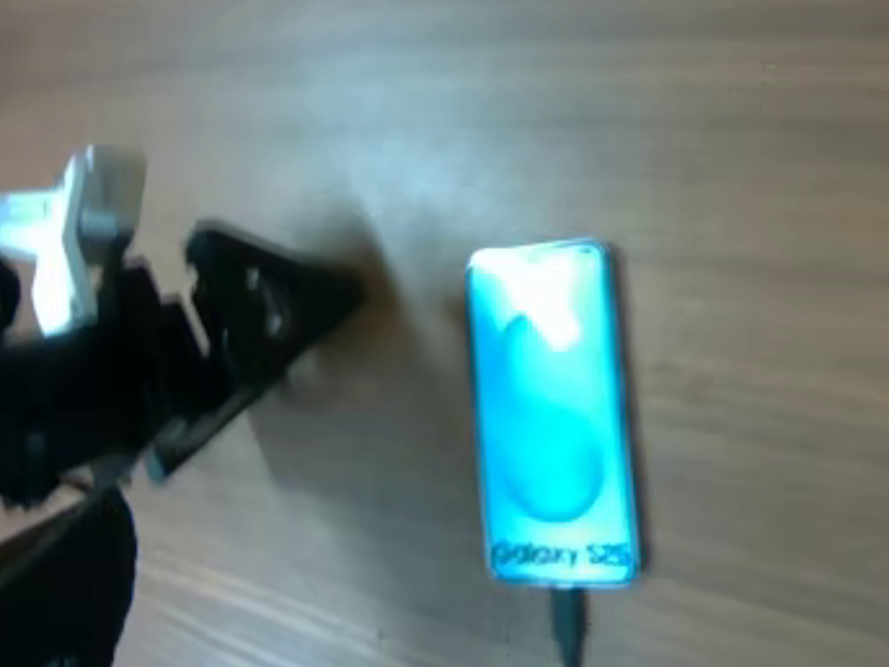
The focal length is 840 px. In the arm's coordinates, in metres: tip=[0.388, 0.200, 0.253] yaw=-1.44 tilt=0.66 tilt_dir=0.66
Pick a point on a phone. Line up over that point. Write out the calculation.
Phone: pixel (551, 396)
Going straight down, the gripper lands at: (780, 400)
Error right in the picture ≈ -0.096 m
Error up in the picture ≈ 0.000 m
Picture right, in the arm's axes = (cos(yaw), sin(yaw)) = (cos(-1.44), sin(-1.44)) = (0.130, -0.991)
Picture up, in the arm's axes = (-sin(yaw), cos(yaw)) = (0.991, 0.130)
Move = error right · picture right + error up · picture up = -0.096 · (0.130, -0.991) + 0.000 · (0.991, 0.130) = (-0.012, 0.095) m
Goal = tip + move = (0.388, 0.200) + (-0.012, 0.095) = (0.376, 0.295) m
Length of the move = √((-0.012)² + 0.095²) = 0.096 m
Lined up before the move (within 0.02 m)? 0.096 ≥ 0.02, so no
